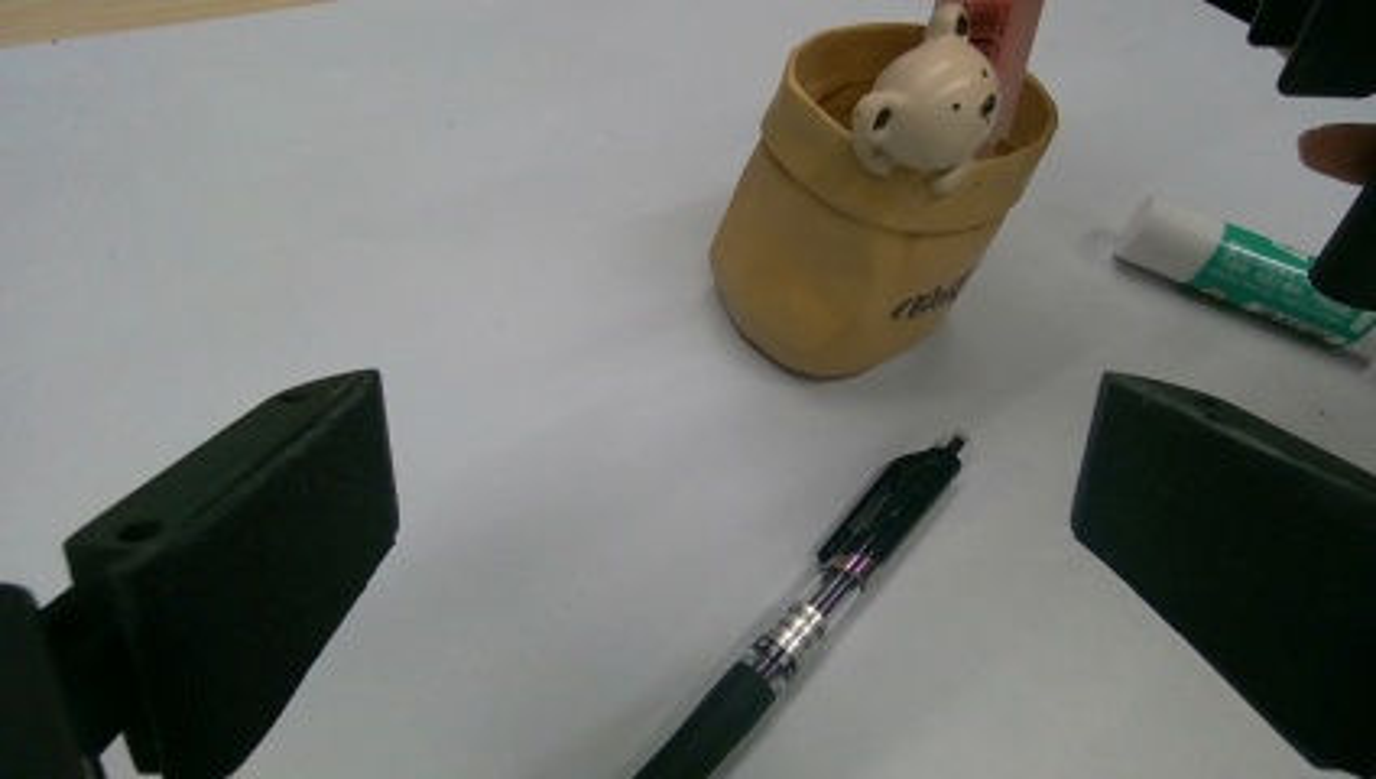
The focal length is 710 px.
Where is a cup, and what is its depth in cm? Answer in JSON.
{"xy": [877, 209], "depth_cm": 16.9}
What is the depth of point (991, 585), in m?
0.18
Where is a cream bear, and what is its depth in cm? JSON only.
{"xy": [929, 102], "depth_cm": 14.2}
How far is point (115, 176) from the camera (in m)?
0.24
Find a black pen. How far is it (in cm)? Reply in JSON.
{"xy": [812, 611], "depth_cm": 16.4}
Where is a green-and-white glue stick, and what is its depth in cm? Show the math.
Pixel: (1244, 274)
Edges: (1236, 306), (1264, 237)
Span in the image = √((1264 - 1236)² + (306 - 237)²) = 74 px
True span ≈ 2.5 cm
Depth = focal length · true span / span in the image = 710 · 2.5 / 74 = 24.0 cm
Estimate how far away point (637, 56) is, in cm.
32.5
